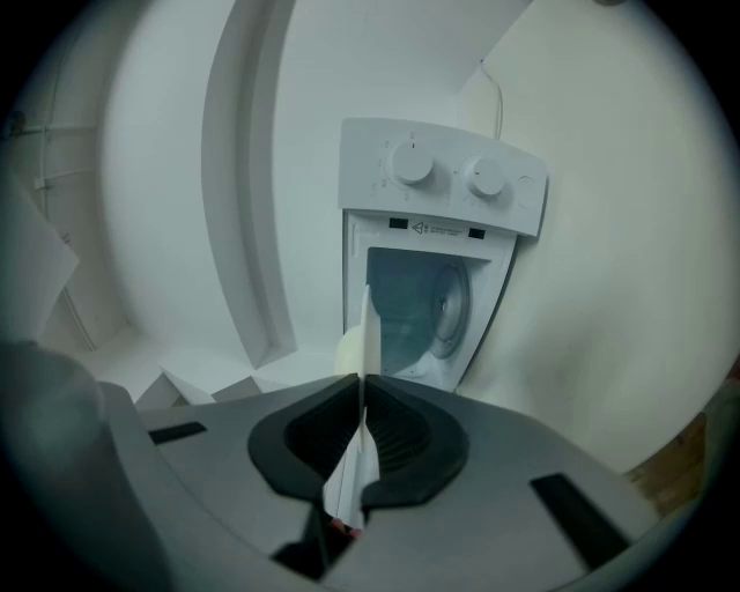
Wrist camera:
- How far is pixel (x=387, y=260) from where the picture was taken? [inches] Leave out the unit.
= 19
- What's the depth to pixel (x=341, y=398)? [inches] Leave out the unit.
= 3
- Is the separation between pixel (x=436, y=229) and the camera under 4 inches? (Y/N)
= N.
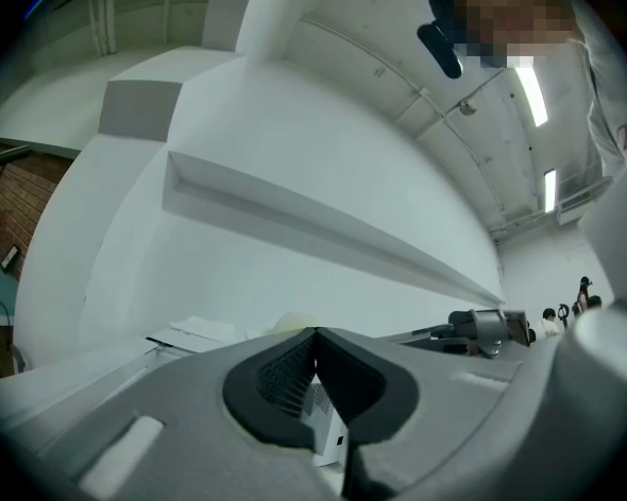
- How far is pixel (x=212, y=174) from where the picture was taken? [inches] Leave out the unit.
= 19
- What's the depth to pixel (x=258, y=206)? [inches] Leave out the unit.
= 25
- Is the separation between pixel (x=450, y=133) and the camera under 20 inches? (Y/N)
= N.
